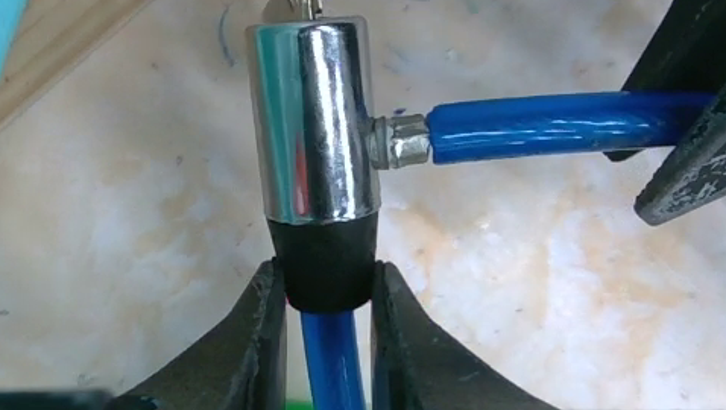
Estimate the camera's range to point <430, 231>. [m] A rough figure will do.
0.21 metres, roughly.
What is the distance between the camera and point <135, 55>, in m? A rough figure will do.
It's 0.19 metres away.
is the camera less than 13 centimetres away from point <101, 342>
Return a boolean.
False
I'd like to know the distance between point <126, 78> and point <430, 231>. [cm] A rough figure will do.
The distance is about 10 centimetres.
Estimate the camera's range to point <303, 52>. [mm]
123 millimetres.
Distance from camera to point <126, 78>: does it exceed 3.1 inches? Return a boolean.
True
